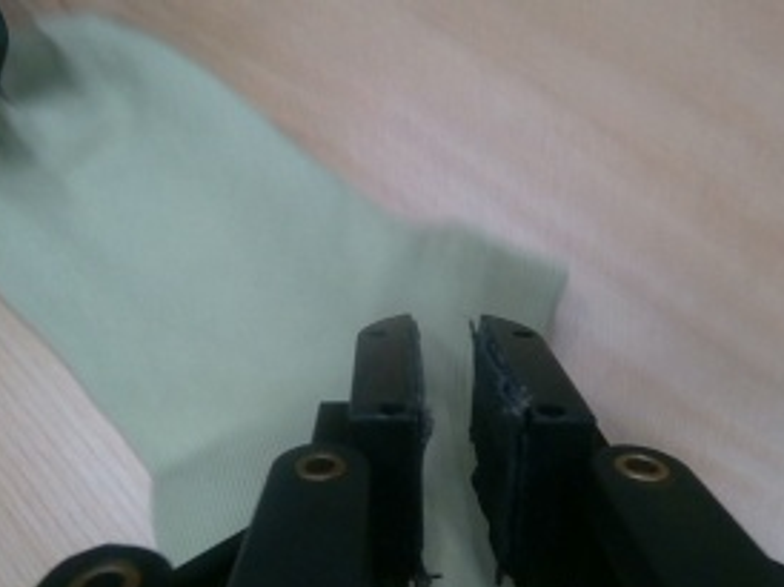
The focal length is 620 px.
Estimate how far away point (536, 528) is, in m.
0.076
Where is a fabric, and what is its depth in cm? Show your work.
Pixel: (193, 259)
Opposite edges: (154, 526), (348, 188)
Size in the image = √((348 − 154)² + (526 − 188)²) = 390 px
Actual size ≈ 8.8 cm
Distance from the camera = focal length × actual size ÷ size in the image = 620 × 8.8 ÷ 390 = 14.0 cm
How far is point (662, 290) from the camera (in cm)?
13.3
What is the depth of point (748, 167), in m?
0.142
